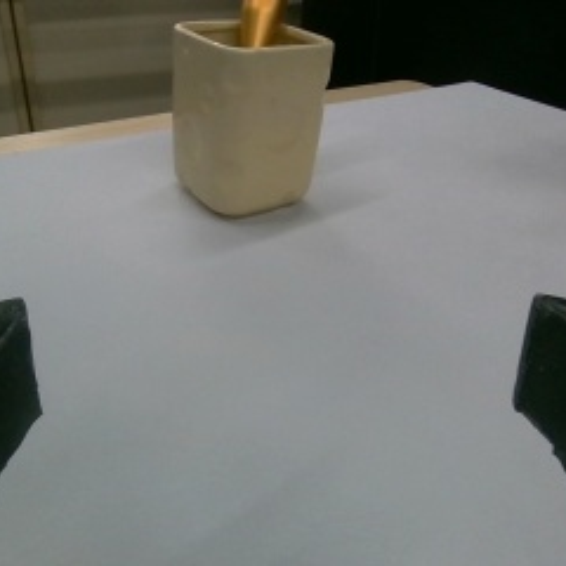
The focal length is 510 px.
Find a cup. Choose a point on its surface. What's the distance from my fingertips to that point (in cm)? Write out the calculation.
Where the fingertips would meet: at (268, 316), depth ≈ 11.4 cm
Cup: at (246, 90), depth ≈ 29.0 cm
Ahead = object depth − fingertip depth = 29.0 − 11.4 = 17.6 cm
Right of the fingertips ≈ 0.3 cm
Down from the fingertips ≈ -11.6 cm
Total distance = √(ahead² + right² + down²) = √(17.6² + 0.3² + (-11.6)²) = 21.1 cm
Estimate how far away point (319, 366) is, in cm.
23.8
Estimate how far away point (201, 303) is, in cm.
27.1
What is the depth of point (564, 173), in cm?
44.7
